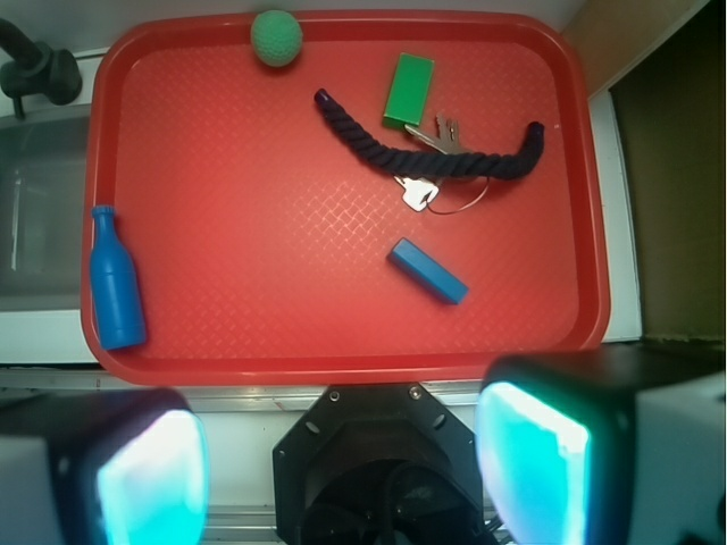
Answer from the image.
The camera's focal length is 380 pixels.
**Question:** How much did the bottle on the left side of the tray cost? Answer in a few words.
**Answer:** Can't tell from the photo.

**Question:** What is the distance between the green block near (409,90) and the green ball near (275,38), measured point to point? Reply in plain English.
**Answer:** Roughly 117 millimetres in a straight line.

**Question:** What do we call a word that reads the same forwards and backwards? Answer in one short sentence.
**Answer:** It is called a palindrome.

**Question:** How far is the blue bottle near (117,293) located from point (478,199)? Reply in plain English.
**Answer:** approx 292 millimetres

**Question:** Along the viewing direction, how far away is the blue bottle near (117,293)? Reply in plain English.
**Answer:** Around 273 millimetres.

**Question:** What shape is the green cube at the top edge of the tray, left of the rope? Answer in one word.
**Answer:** Ball

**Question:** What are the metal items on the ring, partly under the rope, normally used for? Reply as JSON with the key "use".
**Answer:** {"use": "opening and closing locks"}

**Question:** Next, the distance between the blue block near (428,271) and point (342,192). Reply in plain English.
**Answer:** Close to 96 millimetres.

